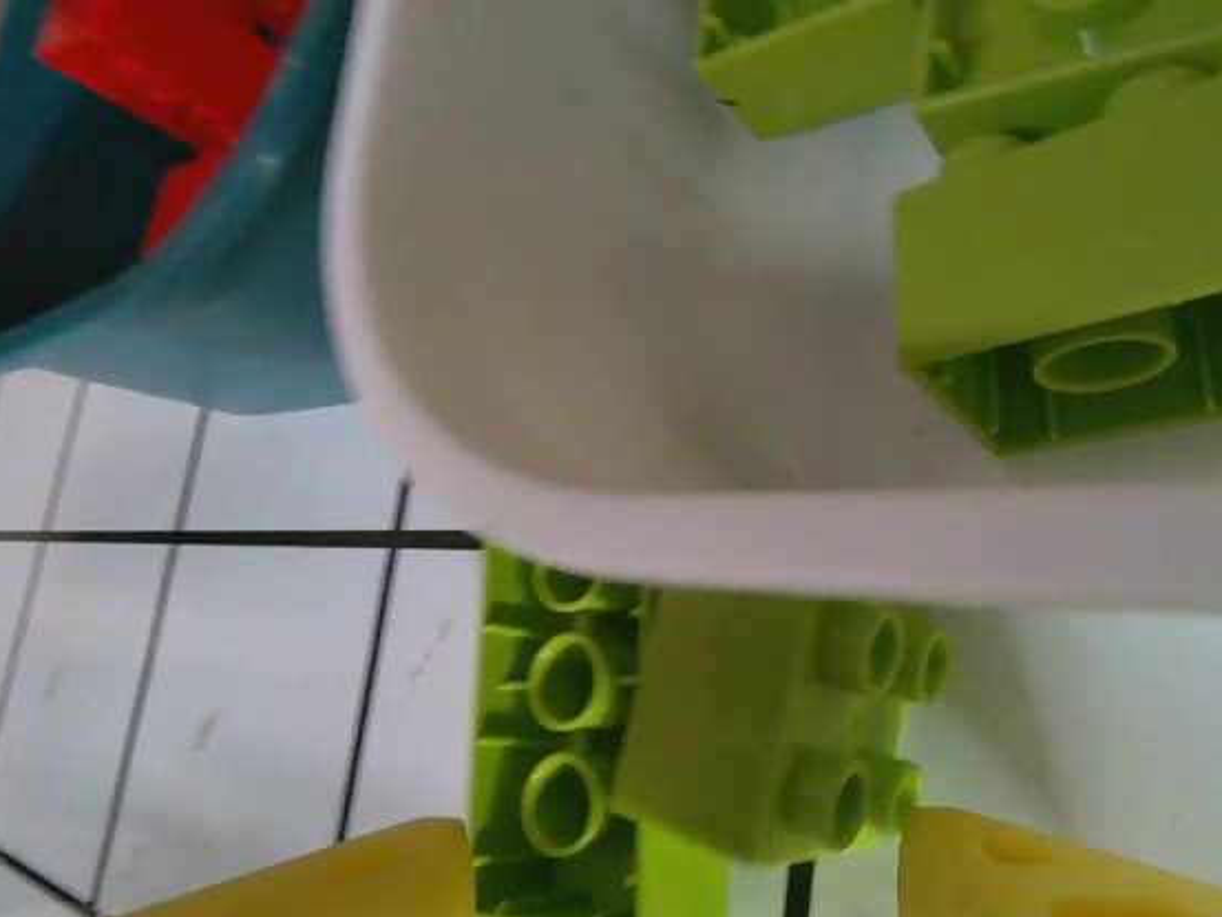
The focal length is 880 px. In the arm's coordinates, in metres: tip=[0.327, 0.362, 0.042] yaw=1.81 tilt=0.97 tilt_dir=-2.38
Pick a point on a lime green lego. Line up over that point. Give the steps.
Lime green lego: pixel (767, 705)
Spot straight below the gripper: (681, 861)
Offset right in the picture: about 0.014 m
Offset up in the picture: about 0.015 m
Picture right, in the arm's axes = (cos(yaw), sin(yaw)) = (cos(1.81), sin(1.81)) = (-0.237, 0.972)
Picture up, in the arm's axes = (-sin(yaw), cos(yaw)) = (-0.972, -0.237)
Move = offset right * picture right + offset up * picture up = 0.014 * (-0.237, 0.972) + 0.015 * (-0.972, -0.237) = (-0.018, 0.010) m
Goal = tip + move = (0.327, 0.362) + (-0.018, 0.010) = (0.309, 0.372) m
Distance to move = sqrt((-0.018)^2 + 0.010^2) = 0.021 m
Already lined up (within 0.02 m)? 0.021 >= 0.02, so no
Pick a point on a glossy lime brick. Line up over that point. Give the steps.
Glossy lime brick: pixel (1097, 275)
Spot straight below the gripper: (681, 861)
Offset right in the picture: about 0.051 m
Offset up in the picture: about 0.047 m
Picture right, in the arm's axes = (cos(yaw), sin(yaw)) = (cos(1.81), sin(1.81)) = (-0.237, 0.972)
Picture up, in the arm's axes = (-sin(yaw), cos(yaw)) = (-0.972, -0.237)
Move = offset right * picture right + offset up * picture up = 0.051 * (-0.237, 0.972) + 0.047 * (-0.972, -0.237) = (-0.058, 0.038) m
Goal = tip + move = (0.327, 0.362) + (-0.058, 0.038) = (0.269, 0.400) m
Distance to move = sqrt((-0.058)^2 + 0.038^2) = 0.069 m
Already lined up (within 0.02 m)? 0.069 >= 0.02, so no
